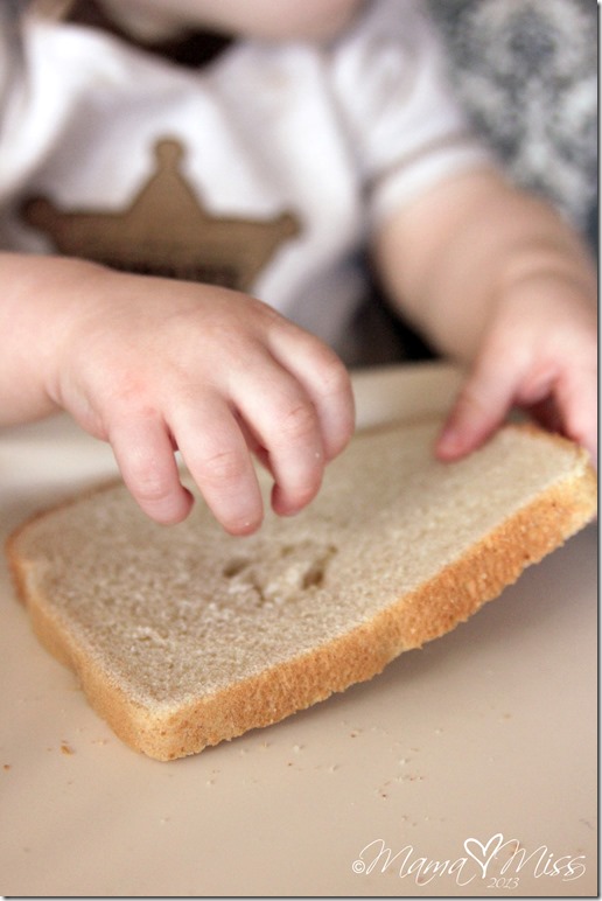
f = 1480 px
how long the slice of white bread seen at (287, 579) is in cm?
Approx. 11.3 centimeters
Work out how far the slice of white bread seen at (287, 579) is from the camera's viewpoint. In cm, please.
Approx. 29.5 centimeters
